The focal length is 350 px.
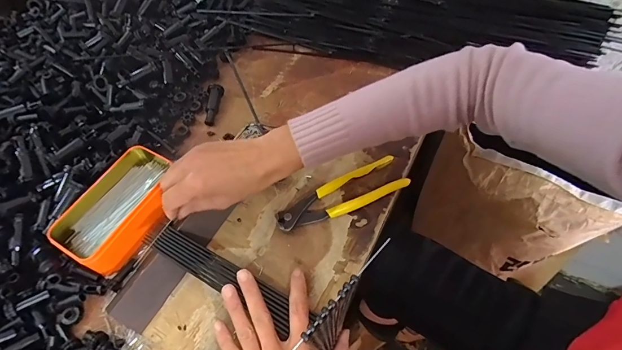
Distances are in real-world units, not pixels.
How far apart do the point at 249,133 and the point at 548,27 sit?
464mm

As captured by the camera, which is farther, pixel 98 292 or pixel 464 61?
pixel 98 292

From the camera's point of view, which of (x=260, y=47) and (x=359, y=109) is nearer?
(x=359, y=109)

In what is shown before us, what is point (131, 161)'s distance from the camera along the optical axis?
46.1 centimetres

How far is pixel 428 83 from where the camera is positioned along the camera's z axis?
13.91 inches

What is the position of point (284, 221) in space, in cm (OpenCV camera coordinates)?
(-3.1, 5.4, 41.5)

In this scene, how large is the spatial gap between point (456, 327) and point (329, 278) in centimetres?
20.0

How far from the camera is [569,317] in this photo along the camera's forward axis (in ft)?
1.429

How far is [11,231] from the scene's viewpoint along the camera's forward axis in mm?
409

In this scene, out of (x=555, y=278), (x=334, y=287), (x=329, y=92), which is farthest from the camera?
(x=555, y=278)

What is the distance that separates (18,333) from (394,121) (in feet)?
1.423

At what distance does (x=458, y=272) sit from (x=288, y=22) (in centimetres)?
46.7

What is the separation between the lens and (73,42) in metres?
0.553

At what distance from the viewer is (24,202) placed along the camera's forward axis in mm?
417

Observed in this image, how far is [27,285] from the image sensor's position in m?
0.381

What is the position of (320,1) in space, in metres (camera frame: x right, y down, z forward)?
(0.016, -0.285, 0.578)

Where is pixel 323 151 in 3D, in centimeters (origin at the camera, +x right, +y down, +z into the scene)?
(1.3, -2.4, 36.4)

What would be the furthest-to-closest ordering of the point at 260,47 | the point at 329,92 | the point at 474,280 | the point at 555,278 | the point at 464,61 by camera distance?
the point at 555,278, the point at 260,47, the point at 329,92, the point at 474,280, the point at 464,61

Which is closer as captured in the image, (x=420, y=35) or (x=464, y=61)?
(x=464, y=61)

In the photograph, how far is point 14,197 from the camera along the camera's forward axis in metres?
0.413

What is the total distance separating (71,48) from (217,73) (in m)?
0.223

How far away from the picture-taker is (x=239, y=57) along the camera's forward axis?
59.0 cm

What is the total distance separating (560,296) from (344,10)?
0.511m
